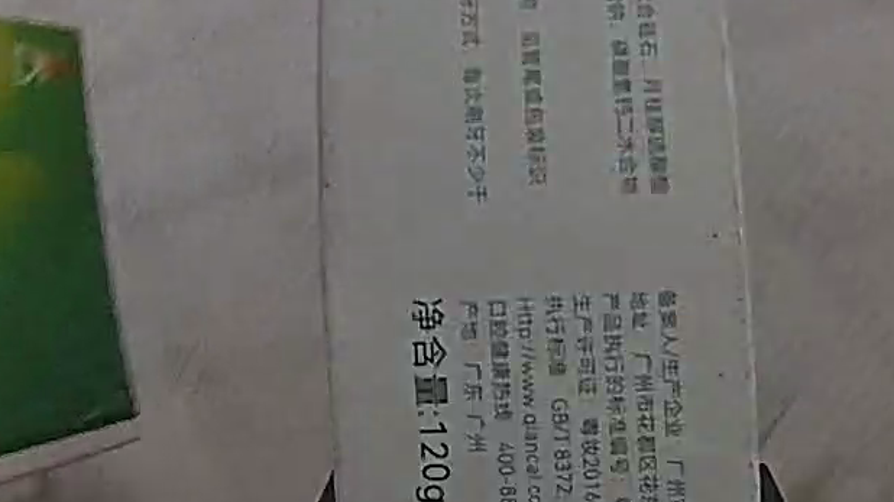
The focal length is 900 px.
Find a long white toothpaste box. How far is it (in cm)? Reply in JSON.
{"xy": [534, 171], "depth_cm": 10.1}
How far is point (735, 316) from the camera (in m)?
0.10
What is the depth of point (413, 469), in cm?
10.0
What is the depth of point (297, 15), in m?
0.25
